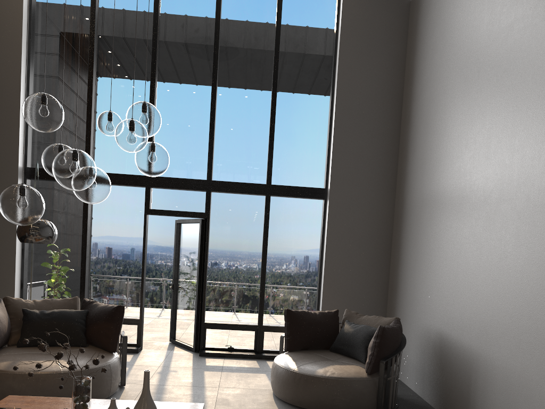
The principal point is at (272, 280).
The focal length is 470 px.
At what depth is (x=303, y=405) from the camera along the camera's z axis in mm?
4619

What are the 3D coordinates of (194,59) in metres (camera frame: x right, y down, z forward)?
(-1.11, -3.15, 6.65)

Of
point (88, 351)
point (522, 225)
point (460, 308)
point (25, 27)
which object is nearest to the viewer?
point (522, 225)

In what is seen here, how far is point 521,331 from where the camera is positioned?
349 centimetres

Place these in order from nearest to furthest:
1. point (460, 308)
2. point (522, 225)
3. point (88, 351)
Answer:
point (522, 225) → point (460, 308) → point (88, 351)

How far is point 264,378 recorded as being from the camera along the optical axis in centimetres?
569

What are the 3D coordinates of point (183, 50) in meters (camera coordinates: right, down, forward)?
(-1.27, -3.27, 6.63)

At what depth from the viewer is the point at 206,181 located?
262 inches

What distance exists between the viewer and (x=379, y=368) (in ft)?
15.0

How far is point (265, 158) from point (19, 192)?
15.0 ft

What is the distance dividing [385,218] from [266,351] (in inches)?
102

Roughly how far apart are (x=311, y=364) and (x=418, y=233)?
219 centimetres

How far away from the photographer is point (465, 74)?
15.3 ft

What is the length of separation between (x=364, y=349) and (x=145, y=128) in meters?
3.33

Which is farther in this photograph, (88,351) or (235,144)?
(235,144)

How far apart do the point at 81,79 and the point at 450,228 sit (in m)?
5.38

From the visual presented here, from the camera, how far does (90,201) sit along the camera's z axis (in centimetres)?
294

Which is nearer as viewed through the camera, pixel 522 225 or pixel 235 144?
pixel 522 225

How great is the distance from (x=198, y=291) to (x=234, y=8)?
13.3 ft

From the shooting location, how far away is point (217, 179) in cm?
677

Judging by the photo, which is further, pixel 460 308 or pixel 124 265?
pixel 124 265

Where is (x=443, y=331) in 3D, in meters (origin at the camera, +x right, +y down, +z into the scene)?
(1.78, 0.53, 4.83)

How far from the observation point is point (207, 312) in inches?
271
